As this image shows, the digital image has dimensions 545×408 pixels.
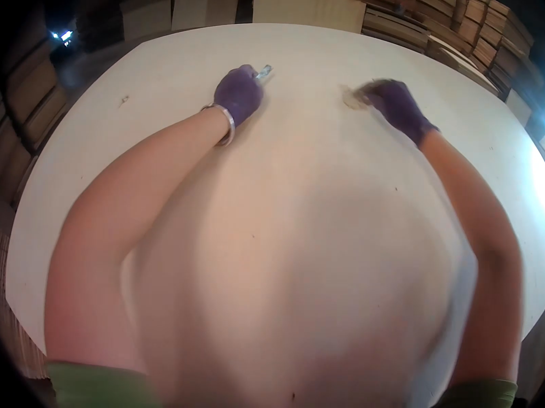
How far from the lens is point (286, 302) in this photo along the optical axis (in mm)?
192

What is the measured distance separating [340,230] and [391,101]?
21.9cm

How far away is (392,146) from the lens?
297 millimetres

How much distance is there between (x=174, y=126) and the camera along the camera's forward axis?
19.5cm

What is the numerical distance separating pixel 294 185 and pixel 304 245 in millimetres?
76

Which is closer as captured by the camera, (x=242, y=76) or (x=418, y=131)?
(x=418, y=131)

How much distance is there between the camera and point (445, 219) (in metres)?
0.230

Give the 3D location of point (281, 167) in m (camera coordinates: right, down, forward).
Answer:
(0.012, -0.046, 0.266)

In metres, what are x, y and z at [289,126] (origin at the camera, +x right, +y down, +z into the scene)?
(0.024, -0.119, 0.305)

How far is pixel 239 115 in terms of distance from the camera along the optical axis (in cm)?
25.4

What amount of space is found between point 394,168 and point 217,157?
0.840 ft

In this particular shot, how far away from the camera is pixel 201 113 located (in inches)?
8.40

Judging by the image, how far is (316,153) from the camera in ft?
0.921

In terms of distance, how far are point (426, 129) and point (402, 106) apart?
2.05 inches

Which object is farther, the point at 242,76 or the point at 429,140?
the point at 242,76

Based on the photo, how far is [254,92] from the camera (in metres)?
0.269

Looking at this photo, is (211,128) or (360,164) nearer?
(211,128)

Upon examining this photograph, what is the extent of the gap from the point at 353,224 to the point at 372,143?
154mm

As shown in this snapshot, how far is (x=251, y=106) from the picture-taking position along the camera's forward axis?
267 mm

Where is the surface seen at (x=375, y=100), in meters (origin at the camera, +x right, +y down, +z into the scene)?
(0.169, -0.172, 0.285)

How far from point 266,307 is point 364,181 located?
197 millimetres
